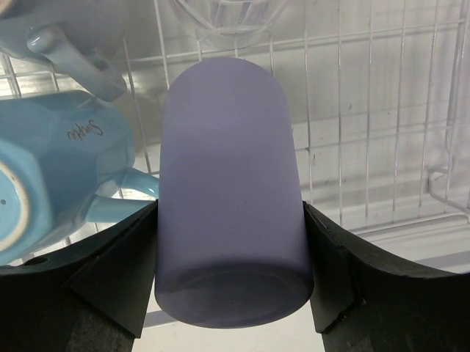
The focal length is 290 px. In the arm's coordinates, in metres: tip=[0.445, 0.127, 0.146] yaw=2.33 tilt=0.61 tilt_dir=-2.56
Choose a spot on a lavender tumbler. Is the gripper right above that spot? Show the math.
Lavender tumbler: at (228, 183)
Going straight down, the gripper lands at: (230, 210)
Error right in the image ≈ -0.003 m
Error up in the image ≈ 0.025 m
Image right, in the arm's axes = (cos(yaw), sin(yaw)) = (cos(2.33), sin(2.33)) = (-0.688, 0.725)
Image up, in the arm's axes = (-sin(yaw), cos(yaw)) = (-0.725, -0.688)
Move = error right × image right + error up × image up = -0.003 × (-0.688, 0.725) + 0.025 × (-0.725, -0.688) = (-0.016, -0.019) m
Goal = tip + move = (0.445, 0.127) + (-0.016, -0.019) = (0.429, 0.108) m
Distance to move = √((-0.016)² + (-0.019)²) = 0.025 m
Lined up (within 0.02 m)? 0.025 ≥ 0.02, so no
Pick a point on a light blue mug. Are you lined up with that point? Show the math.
Light blue mug: at (59, 147)
Going straight down, the gripper lands at: (230, 210)
Error right in the image ≈ -0.075 m
Error up in the image ≈ 0.036 m
Image right, in the arm's axes = (cos(yaw), sin(yaw)) = (cos(2.33), sin(2.33)) = (-0.688, 0.725)
Image up, in the arm's axes = (-sin(yaw), cos(yaw)) = (-0.725, -0.688)
Move = error right × image right + error up × image up = -0.075 × (-0.688, 0.725) + 0.036 × (-0.725, -0.688) = (0.025, -0.079) m
Goal = tip + move = (0.445, 0.127) + (0.025, -0.079) = (0.470, 0.048) m
Distance to move = √(0.025² + (-0.079)²) = 0.083 m
Lined up (within 0.02 m)? 0.083 ≥ 0.02, so no
